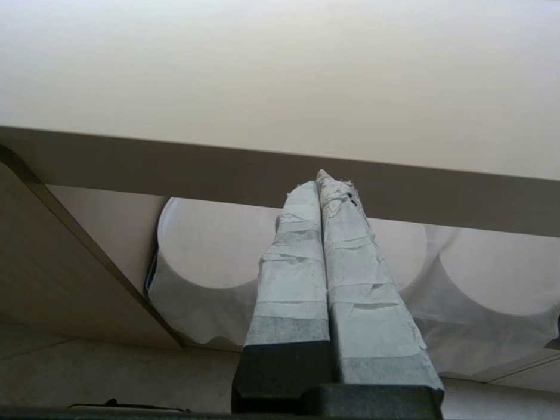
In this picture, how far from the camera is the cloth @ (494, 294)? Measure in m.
The depth is 0.65 m.
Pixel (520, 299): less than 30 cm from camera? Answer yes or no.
No.
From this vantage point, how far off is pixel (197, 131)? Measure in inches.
12 in or so.
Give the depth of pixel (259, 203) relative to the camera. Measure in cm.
Close to 37 cm.
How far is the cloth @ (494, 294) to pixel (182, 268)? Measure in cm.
Around 55 cm, point to point.
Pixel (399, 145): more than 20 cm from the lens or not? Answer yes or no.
Yes.
